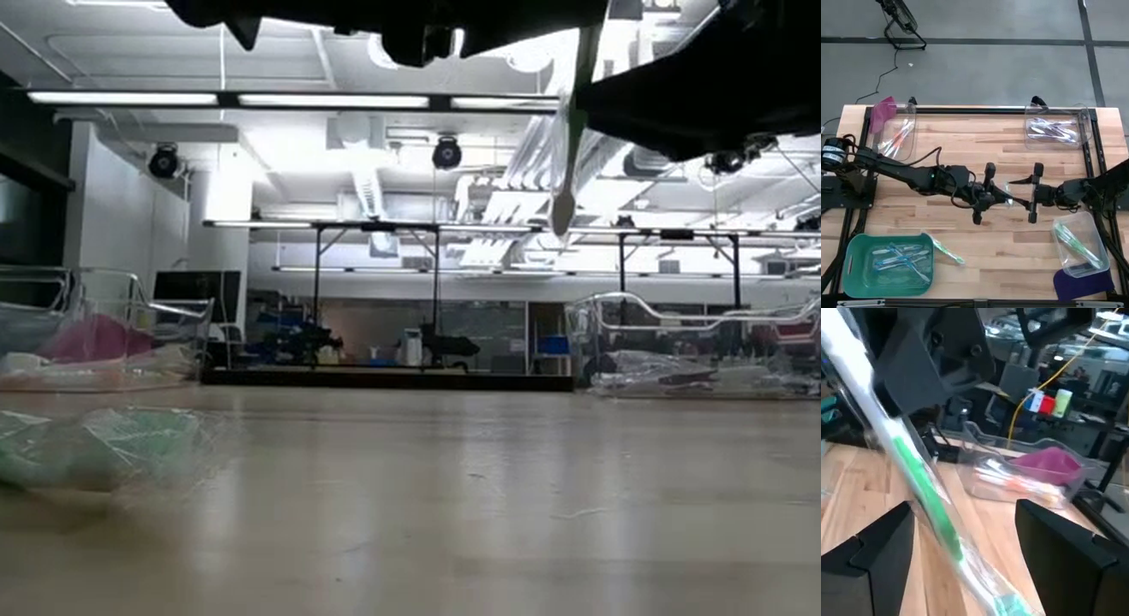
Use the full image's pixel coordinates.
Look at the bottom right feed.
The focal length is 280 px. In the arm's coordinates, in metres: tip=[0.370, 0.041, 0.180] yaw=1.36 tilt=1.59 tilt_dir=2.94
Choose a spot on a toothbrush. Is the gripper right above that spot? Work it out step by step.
Toothbrush: at (922, 491)
Going straight down, the gripper lands at: (962, 538)
Gap right in the image ≈ -0.020 m
Gap up in the image ≈ -0.009 m (measured parallel to the ground, though from here the point appears above the landing spot)
Image right, in the arm's axes = (cos(yaw), sin(yaw)) = (cos(1.36), sin(1.36)) = (0.209, 0.978)
Image up, in the arm's axes = (-sin(yaw), cos(yaw)) = (-0.978, 0.209)
Move = gap right · image right + gap up · image up = -0.020 · (0.209, 0.978) + (-0.009) · (-0.978, 0.209) = (0.005, -0.021) m
New position = tip + move = (0.370, 0.041) + (0.005, -0.021) = (0.375, 0.020) m
Length of the move = √(0.005² + (-0.021)²) = 0.022 m
Lined up (within 0.02 m)? 0.022 ≥ 0.02, so no
